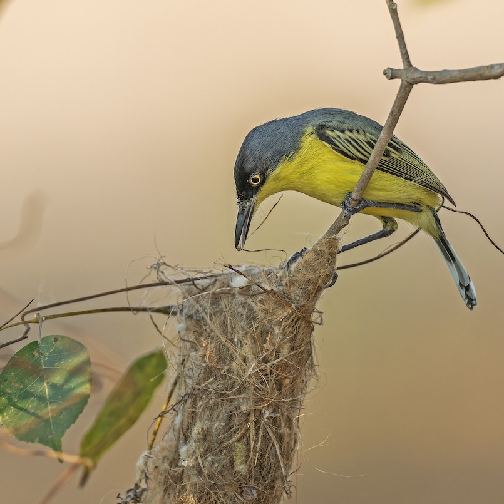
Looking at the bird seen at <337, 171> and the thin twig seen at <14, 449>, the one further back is the bird.
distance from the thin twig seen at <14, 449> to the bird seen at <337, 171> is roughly 12cm
